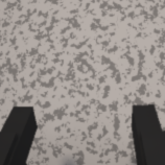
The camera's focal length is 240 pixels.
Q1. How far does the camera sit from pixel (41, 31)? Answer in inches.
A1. 12.0

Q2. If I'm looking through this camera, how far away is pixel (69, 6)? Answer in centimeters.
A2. 30.8

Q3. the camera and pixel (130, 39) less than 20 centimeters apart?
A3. No.

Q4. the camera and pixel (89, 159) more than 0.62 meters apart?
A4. No.

